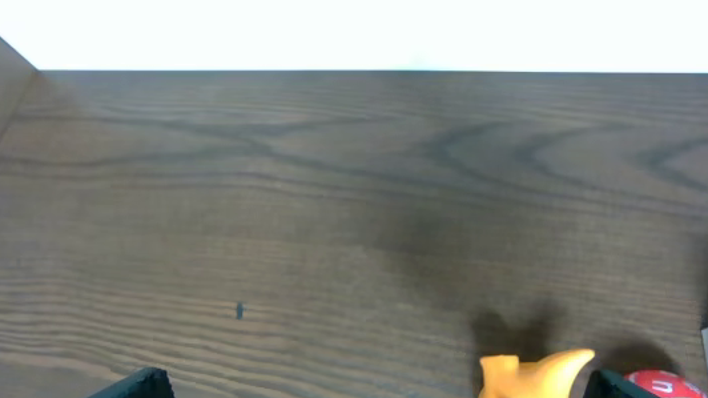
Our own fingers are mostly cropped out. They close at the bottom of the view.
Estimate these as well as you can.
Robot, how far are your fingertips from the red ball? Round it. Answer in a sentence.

I'd put it at 0.26 m.

